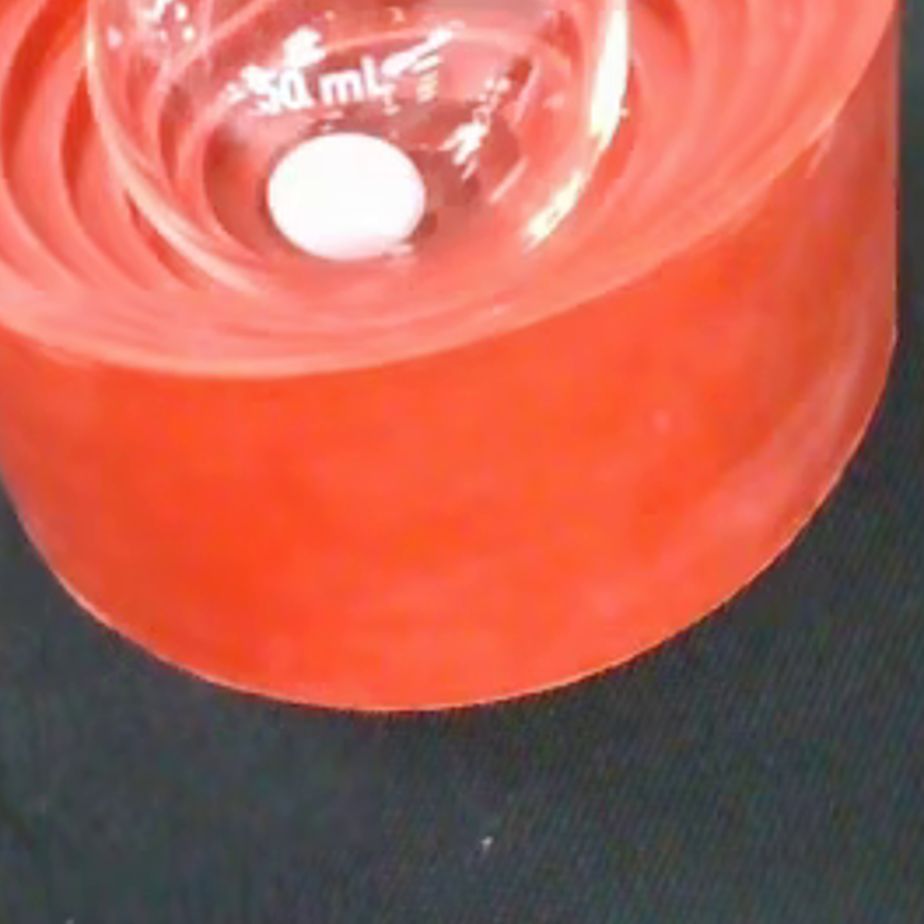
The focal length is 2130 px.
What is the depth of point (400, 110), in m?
0.178
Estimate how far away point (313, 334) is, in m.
0.168
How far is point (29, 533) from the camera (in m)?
0.218
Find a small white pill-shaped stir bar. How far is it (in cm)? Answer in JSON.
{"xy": [337, 201], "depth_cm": 17.9}
